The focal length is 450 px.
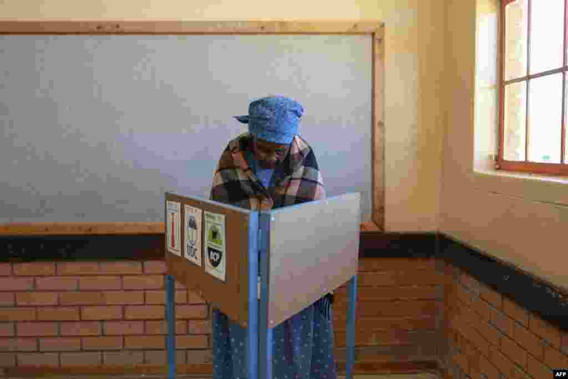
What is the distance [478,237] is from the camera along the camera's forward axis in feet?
7.07

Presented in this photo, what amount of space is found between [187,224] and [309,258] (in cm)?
42

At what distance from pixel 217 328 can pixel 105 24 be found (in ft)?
5.75

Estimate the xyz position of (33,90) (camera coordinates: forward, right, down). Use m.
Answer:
(2.48, -1.39, -0.55)

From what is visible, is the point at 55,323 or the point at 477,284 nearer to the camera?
the point at 477,284

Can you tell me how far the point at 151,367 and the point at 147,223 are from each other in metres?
0.87

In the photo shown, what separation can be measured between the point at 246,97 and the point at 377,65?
29.4 inches

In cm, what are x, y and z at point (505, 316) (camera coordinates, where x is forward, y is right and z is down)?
(196, 97, 56)

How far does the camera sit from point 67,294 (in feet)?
8.53

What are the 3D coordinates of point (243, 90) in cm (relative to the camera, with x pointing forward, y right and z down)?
(250, -23, -55)

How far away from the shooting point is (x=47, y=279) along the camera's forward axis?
2.58 meters

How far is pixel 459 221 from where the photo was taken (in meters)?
2.35

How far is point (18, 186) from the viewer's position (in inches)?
99.3

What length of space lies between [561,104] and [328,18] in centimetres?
126

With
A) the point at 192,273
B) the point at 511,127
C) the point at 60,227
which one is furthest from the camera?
the point at 60,227

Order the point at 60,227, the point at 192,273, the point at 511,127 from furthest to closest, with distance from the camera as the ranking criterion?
1. the point at 60,227
2. the point at 511,127
3. the point at 192,273

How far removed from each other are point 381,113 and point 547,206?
1063 millimetres

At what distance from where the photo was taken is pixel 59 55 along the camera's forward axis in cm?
247

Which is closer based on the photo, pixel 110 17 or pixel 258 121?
pixel 258 121

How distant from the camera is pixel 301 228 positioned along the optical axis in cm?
131

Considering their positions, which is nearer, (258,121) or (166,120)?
(258,121)

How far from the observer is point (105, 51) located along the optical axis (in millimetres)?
2471

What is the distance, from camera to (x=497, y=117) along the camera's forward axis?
2209mm
